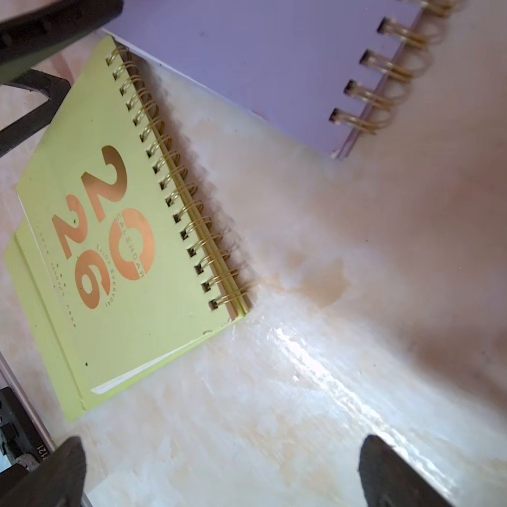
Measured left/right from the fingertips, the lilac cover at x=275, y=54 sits 2 cm to the right.
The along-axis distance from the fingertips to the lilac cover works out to 7 cm.
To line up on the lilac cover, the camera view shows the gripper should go up.
